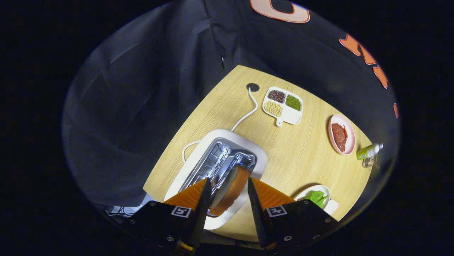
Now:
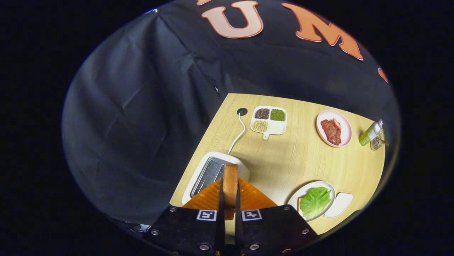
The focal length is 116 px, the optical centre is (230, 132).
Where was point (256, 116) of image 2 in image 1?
[269, 96]
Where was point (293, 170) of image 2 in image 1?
[300, 167]
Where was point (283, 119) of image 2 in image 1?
[298, 109]
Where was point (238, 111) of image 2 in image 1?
[248, 86]
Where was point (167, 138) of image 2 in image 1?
[150, 104]
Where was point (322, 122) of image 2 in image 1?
[333, 125]
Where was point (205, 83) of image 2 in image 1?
[213, 49]
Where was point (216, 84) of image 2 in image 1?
[225, 54]
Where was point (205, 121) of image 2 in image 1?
[199, 88]
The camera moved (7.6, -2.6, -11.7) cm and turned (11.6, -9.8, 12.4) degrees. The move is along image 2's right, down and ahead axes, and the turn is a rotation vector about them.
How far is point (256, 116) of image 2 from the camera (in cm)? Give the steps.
In image 1: (269, 96)
Lens distortion: too large to triangulate
Estimated depth: about 53.0 cm
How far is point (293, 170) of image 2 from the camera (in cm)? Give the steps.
In image 1: (300, 167)
Lens distortion: too large to triangulate
Estimated depth: about 36.2 cm
